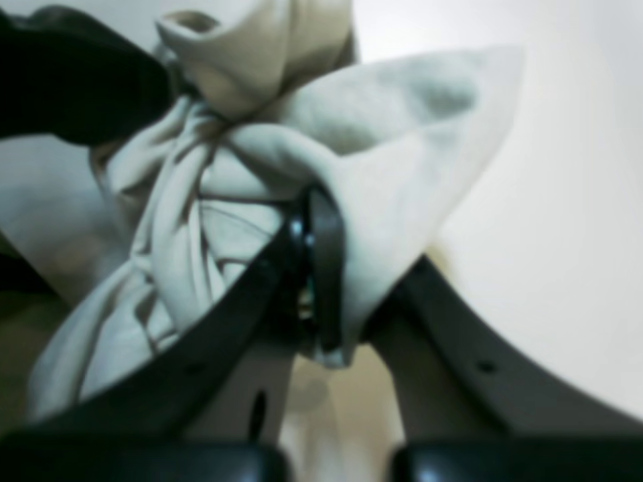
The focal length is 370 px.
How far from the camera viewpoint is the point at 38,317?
106.5cm

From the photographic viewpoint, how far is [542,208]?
0.166 m

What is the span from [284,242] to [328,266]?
0.55 inches

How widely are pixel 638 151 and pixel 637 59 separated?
0.044 metres

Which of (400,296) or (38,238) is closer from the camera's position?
(400,296)

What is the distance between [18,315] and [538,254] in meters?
1.328

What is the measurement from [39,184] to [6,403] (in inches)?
47.98

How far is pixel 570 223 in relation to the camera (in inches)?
6.43

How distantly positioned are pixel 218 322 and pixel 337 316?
0.111 ft

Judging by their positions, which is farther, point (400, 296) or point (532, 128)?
point (532, 128)

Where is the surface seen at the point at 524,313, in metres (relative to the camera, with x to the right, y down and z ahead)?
(0.094, 0.034, 0.164)

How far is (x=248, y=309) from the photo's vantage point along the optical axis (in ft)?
0.241

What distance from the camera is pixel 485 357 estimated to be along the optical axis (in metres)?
0.059

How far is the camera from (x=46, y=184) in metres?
0.209

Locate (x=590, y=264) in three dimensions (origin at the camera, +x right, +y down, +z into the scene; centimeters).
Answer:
(12.3, 1.1, 16.1)

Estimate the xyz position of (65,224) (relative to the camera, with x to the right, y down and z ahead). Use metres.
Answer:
(-0.138, -0.009, 0.206)

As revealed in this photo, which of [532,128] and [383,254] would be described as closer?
[383,254]

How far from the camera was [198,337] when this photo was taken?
66mm

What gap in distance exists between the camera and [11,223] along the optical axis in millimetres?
212

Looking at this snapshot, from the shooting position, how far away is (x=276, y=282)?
0.081 m

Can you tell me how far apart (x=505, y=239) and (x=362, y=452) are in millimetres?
121
